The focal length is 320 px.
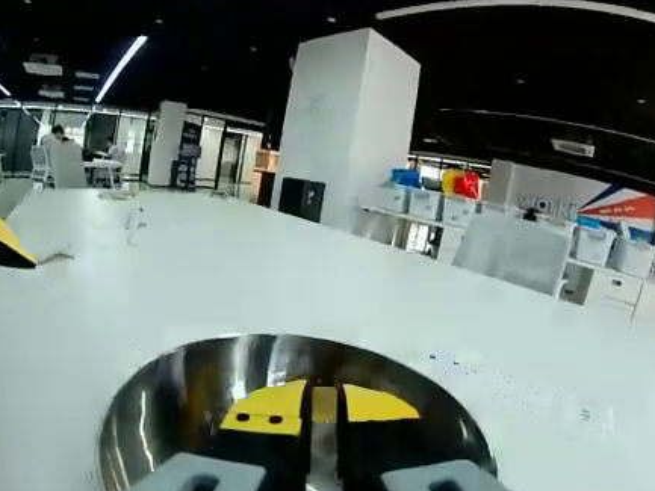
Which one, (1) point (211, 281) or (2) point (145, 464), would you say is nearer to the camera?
(2) point (145, 464)

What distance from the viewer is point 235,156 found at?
5.611 m

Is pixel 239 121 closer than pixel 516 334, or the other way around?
pixel 516 334

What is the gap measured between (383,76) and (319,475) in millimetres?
3290

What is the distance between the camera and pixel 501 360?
15.48 inches

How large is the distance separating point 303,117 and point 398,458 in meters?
3.372

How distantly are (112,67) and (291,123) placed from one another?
4009 millimetres

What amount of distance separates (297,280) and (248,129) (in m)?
5.598

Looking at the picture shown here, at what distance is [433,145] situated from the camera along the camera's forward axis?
6.139 metres

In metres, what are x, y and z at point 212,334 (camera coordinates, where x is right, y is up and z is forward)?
(-0.141, -0.111, 0.364)

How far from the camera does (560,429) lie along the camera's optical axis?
0.234 meters

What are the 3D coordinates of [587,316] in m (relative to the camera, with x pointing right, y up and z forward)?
(0.669, -0.192, 0.605)

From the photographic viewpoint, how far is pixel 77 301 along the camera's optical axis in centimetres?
33.8

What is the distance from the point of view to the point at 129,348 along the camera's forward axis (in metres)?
0.287

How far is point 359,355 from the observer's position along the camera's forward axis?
0.216 metres

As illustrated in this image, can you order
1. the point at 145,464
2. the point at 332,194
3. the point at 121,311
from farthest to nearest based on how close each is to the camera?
the point at 332,194, the point at 121,311, the point at 145,464

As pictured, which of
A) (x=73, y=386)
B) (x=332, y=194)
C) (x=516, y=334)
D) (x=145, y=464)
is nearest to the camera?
(x=145, y=464)

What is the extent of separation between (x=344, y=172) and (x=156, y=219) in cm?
211.5

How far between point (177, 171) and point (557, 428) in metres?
6.923

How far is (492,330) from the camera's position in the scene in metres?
0.502

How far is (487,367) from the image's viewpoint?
1.221 feet

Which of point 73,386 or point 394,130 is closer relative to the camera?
point 73,386

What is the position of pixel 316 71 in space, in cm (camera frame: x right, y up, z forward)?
(-10.8, 182.1, 299.3)
